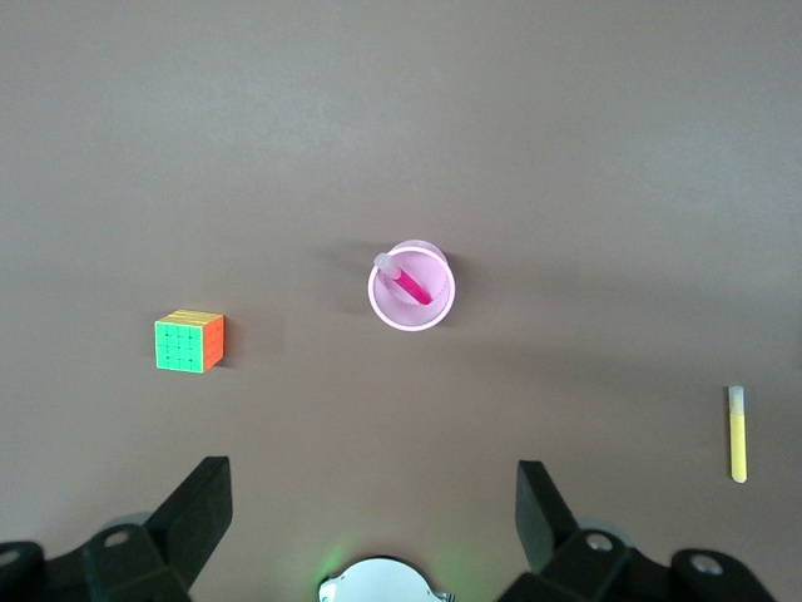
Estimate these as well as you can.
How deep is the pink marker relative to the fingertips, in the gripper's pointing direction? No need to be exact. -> 333 millimetres
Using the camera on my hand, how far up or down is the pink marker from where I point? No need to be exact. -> up 77 millimetres
